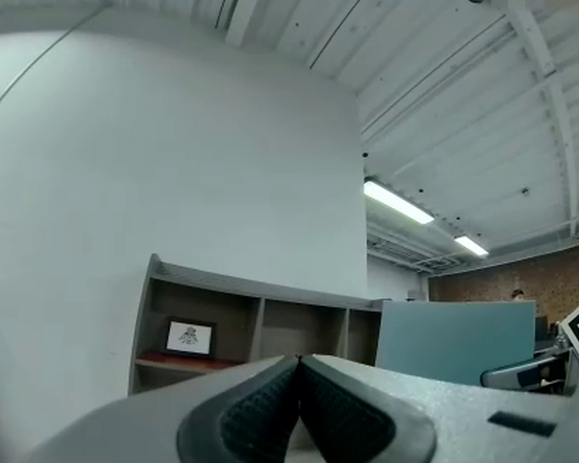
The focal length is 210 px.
Q1. Would you say the point at (395, 193) is behind the point at (323, 317), depth-wise, from the camera's view?
A) No B) Yes
A1. B

